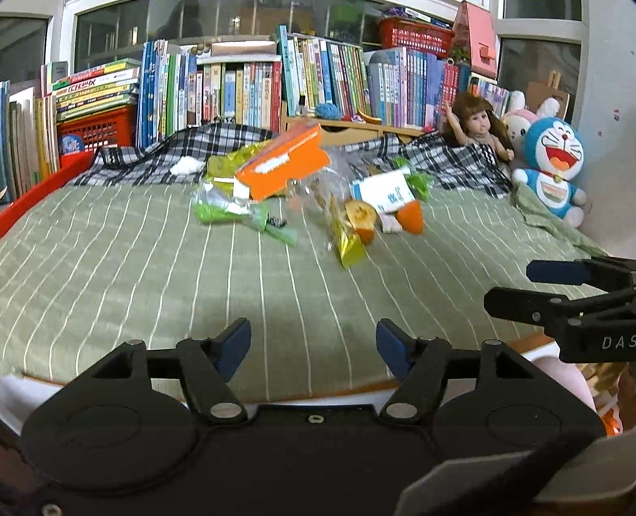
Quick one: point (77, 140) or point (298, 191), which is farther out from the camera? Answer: Point (77, 140).
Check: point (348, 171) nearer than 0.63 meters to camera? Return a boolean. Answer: True
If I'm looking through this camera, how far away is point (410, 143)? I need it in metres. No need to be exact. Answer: 0.74 meters.
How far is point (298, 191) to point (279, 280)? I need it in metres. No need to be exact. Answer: 0.13 meters.
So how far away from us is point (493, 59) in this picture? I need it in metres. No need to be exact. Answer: 0.65 meters.
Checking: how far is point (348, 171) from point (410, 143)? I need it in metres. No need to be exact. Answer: 0.43 meters.
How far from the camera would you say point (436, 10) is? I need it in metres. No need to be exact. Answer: 0.68 meters.
